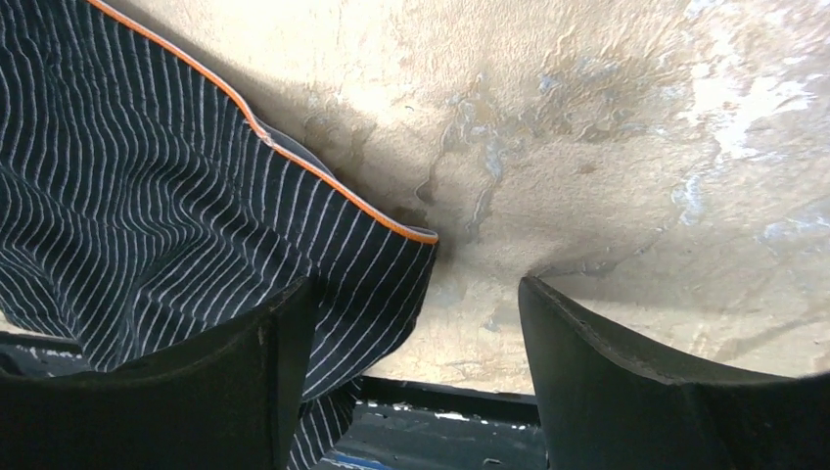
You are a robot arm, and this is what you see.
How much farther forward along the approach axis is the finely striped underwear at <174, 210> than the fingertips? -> 0.028 metres
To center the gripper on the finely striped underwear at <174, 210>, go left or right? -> left
